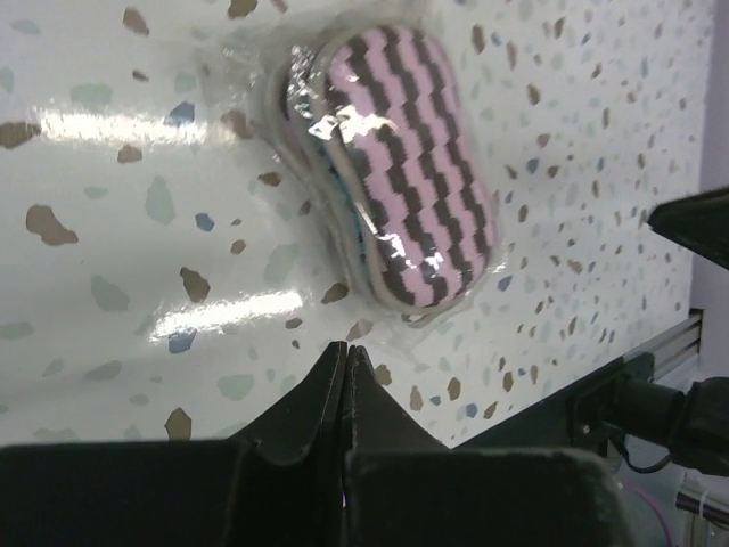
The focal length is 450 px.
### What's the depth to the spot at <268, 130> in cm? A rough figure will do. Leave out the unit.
23

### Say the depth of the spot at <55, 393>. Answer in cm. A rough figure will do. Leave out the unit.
18

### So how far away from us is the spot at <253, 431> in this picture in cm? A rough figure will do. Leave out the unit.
8

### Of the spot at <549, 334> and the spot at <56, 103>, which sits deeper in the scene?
spot at <549, 334>

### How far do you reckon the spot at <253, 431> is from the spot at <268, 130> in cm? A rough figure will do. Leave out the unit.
18

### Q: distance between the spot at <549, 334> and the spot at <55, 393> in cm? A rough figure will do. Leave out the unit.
38

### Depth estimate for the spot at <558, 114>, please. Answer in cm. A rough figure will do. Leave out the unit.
39

